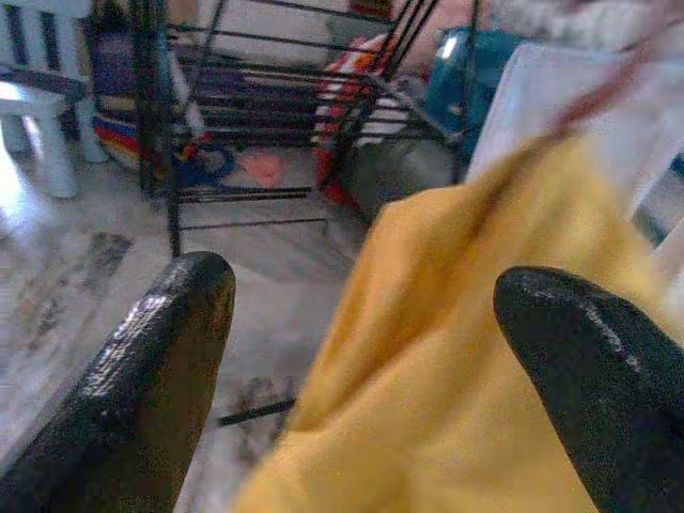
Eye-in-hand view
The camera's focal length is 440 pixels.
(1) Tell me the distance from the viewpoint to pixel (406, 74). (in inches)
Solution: approx. 42.1in
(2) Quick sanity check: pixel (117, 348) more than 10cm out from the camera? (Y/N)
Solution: N
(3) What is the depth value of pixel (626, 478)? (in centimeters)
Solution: approx. 6.4cm
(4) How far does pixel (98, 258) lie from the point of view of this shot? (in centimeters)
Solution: approx. 97.2cm
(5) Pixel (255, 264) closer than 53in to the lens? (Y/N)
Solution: Y
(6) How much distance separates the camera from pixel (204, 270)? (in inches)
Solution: approx. 3.5in
